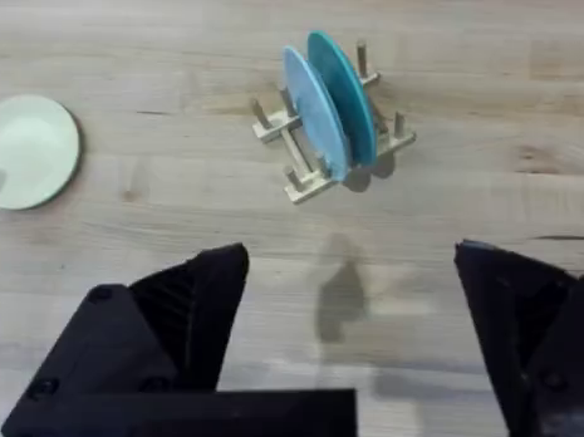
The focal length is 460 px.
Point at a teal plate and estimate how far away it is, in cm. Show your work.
Pixel: (330, 62)
Edges: (317, 31), (374, 161)
Size in pixels = sqrt((374 - 317)^2 + (161 - 31)^2) = 142 px
Physical size ≈ 10.4 cm
Distance from the camera = focal length * physical size / size in pixels = 460 * 10.4 / 142 = 33.7 cm
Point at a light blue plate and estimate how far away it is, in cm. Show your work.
Pixel: (313, 102)
Edges: (290, 46), (345, 178)
Size in pixels = sqrt((345 - 290)^2 + (178 - 46)^2) = 143 px
Physical size ≈ 10.5 cm
Distance from the camera = focal length * physical size / size in pixels = 460 * 10.5 / 143 = 33.8 cm
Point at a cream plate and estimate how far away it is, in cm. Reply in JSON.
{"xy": [23, 146], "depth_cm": 45.2}
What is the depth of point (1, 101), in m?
0.463
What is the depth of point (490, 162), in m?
0.422
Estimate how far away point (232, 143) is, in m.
0.440
